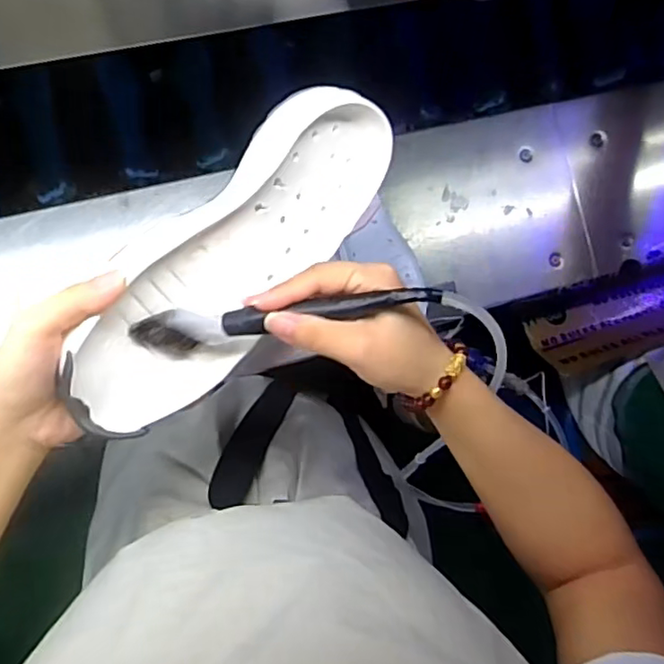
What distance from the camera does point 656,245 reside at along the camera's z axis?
30.36 inches

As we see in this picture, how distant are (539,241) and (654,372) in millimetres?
262

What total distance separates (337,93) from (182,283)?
15.6 cm

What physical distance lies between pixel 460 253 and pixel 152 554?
522 millimetres

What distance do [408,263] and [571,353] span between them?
11.62 inches

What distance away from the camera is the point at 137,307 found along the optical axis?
13.40 inches

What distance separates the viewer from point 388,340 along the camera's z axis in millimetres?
329

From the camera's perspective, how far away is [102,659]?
24.8cm

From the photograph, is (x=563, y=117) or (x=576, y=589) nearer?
(x=576, y=589)

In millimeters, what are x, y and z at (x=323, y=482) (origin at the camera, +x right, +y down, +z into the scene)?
(-7, 121, 486)

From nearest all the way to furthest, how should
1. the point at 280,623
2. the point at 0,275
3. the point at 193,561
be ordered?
the point at 280,623
the point at 193,561
the point at 0,275

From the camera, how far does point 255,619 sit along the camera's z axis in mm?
250

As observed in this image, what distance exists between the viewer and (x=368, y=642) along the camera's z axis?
23.5 cm

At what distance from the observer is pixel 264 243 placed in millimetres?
384

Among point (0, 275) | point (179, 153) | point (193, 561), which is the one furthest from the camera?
point (179, 153)

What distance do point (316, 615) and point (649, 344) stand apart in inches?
29.98

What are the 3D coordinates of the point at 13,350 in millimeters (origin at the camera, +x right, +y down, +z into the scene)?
(-156, 9, 296)

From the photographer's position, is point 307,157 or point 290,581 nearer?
point 290,581

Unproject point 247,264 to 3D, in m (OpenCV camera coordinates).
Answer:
(-0.054, -0.043, 0.382)

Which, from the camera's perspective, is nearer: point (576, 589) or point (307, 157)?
point (576, 589)

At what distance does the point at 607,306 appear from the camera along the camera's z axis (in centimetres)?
88.4

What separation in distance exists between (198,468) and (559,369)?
53.2 centimetres

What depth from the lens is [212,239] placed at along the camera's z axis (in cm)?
35.7
